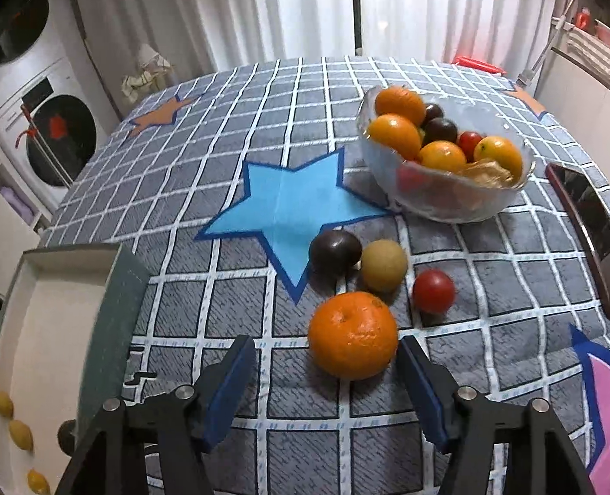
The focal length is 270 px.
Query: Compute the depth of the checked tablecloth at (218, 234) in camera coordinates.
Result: The camera is 176 millimetres from the checked tablecloth at (218, 234).
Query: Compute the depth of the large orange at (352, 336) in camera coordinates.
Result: The camera is 98 millimetres from the large orange at (352, 336).
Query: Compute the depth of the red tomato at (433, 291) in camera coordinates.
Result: The camera is 116 millimetres from the red tomato at (433, 291).
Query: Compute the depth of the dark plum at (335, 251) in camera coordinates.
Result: The camera is 134 millimetres from the dark plum at (335, 251).
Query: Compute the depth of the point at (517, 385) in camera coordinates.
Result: The camera is 93 millimetres from the point at (517, 385).
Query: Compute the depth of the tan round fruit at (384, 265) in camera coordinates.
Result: The camera is 125 millimetres from the tan round fruit at (384, 265).
